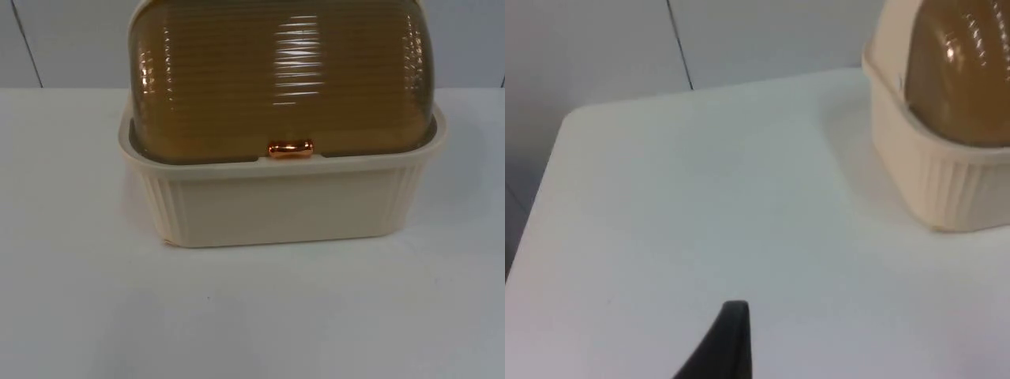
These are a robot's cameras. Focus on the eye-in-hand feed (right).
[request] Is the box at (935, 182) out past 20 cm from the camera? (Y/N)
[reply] Y
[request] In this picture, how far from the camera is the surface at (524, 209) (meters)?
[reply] Roughly 0.967 m from the viewpoint.
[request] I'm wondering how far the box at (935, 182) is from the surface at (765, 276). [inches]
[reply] Best guess: 7.8 in.
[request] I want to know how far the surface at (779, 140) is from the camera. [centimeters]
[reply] Somewhere near 68.6 cm.
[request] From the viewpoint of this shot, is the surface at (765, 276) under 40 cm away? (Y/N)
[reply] N
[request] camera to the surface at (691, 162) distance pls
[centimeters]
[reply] Estimated at 67.3 cm.
